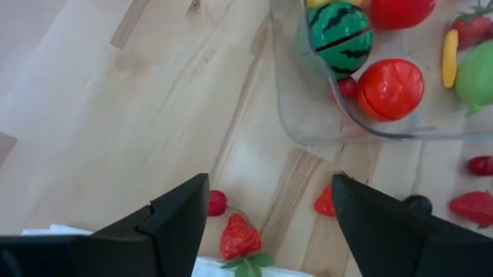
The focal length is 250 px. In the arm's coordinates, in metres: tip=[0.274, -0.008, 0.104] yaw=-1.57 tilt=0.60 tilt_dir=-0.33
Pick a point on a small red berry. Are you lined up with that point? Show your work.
Small red berry: at (217, 203)
Spot straight below the gripper: (233, 190)
Offset right in the picture ≈ -0.015 m
Offset up in the picture ≈ -0.010 m
Picture right, in the arm's axes = (cos(yaw), sin(yaw)) = (cos(-1.57), sin(-1.57)) = (0.001, -1.000)
Picture up, in the arm's axes = (-sin(yaw), cos(yaw)) = (1.000, 0.001)
Move = offset right · picture right + offset up · picture up = -0.015 · (0.001, -1.000) + (-0.010) · (1.000, 0.001) = (-0.010, 0.015) m
Goal = tip + move = (0.274, -0.008) + (-0.010, 0.015) = (0.264, 0.007) m
Distance to move = √((-0.010)² + 0.015²) = 0.018 m
Lined up (within 0.02 m)? 0.018 < 0.02, so yes
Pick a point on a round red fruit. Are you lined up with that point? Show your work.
Round red fruit: at (389, 88)
Spot straight below the gripper: (233, 190)
Offset right in the picture ≈ 0.121 m
Offset up in the picture ≈ 0.083 m
Picture right, in the arm's axes = (cos(yaw), sin(yaw)) = (cos(-1.57), sin(-1.57)) = (0.001, -1.000)
Picture up, in the arm's axes = (-sin(yaw), cos(yaw)) = (1.000, 0.001)
Move = offset right · picture right + offset up · picture up = 0.121 · (0.001, -1.000) + 0.083 · (1.000, 0.001) = (0.083, -0.121) m
Goal = tip + move = (0.274, -0.008) + (0.083, -0.121) = (0.357, -0.129) m
Distance to move = √(0.083² + (-0.121)²) = 0.147 m
Lined up (within 0.02 m)? 0.147 ≥ 0.02, so no
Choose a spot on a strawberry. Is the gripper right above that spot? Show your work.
Strawberry: at (239, 236)
Spot straight below the gripper: (233, 190)
Offset right in the picture ≈ 0.002 m
Offset up in the picture ≈ -0.034 m
Picture right, in the arm's axes = (cos(yaw), sin(yaw)) = (cos(-1.57), sin(-1.57)) = (0.001, -1.000)
Picture up, in the arm's axes = (-sin(yaw), cos(yaw)) = (1.000, 0.001)
Move = offset right · picture right + offset up · picture up = 0.002 · (0.001, -1.000) + (-0.034) · (1.000, 0.001) = (-0.034, -0.002) m
Goal = tip + move = (0.274, -0.008) + (-0.034, -0.002) = (0.240, -0.010) m
Distance to move = √((-0.034)² + (-0.002)²) = 0.034 m
Lined up (within 0.02 m)? 0.034 ≥ 0.02, so no
